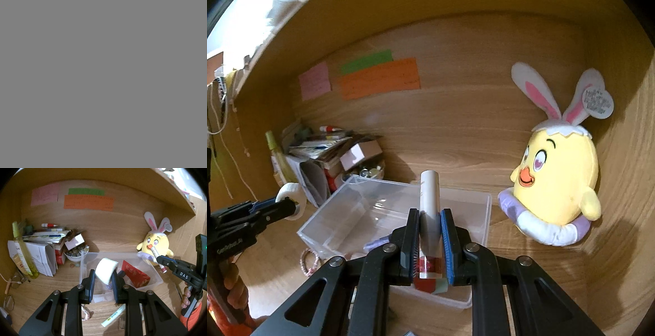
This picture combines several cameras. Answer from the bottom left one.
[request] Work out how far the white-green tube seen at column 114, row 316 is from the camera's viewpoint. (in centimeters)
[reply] 15.7
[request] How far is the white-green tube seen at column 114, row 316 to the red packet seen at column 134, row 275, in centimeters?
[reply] 15.4
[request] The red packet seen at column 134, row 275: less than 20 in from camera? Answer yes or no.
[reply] yes
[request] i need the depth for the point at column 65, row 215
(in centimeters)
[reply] 28.4
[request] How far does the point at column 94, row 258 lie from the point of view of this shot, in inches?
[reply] 11.5
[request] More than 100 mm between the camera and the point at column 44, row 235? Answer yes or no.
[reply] yes
